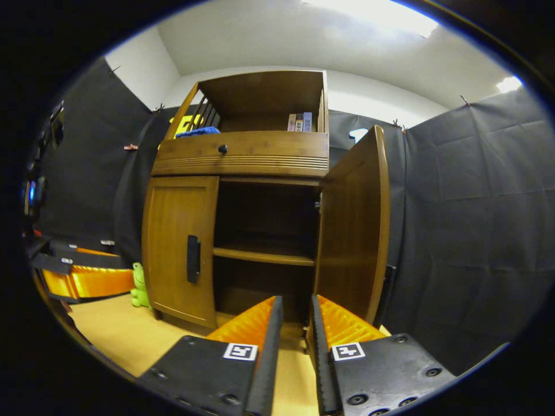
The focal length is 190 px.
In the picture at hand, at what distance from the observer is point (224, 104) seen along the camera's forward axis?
2.869ft

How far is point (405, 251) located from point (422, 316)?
47.3cm

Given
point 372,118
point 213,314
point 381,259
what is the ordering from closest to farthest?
point 381,259
point 213,314
point 372,118

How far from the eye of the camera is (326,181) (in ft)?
1.287

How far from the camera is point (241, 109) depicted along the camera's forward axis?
3.036 ft

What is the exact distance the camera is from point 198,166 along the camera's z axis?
510mm

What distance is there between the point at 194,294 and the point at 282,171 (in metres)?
0.483

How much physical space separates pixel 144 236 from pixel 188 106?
0.647 metres

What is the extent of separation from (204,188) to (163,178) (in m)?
0.176

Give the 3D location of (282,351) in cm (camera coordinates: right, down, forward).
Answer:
(0.0, 53.9, 44.2)

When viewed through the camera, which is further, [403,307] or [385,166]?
[403,307]

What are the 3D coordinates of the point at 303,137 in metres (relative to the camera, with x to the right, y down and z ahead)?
(0.069, -0.225, 0.484)

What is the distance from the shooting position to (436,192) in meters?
0.725

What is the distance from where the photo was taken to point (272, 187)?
54.6cm

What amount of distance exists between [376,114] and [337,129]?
0.633m

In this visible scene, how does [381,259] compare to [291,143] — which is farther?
[291,143]

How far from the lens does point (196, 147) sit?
0.524 metres

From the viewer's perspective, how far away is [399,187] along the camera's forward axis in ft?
3.225

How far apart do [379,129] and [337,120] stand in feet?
3.709

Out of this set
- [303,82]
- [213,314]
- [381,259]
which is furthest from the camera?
[303,82]

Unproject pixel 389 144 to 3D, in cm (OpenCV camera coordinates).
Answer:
(75.3, -50.3, 103.4)

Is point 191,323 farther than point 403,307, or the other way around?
point 403,307

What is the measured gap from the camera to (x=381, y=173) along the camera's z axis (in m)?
0.163
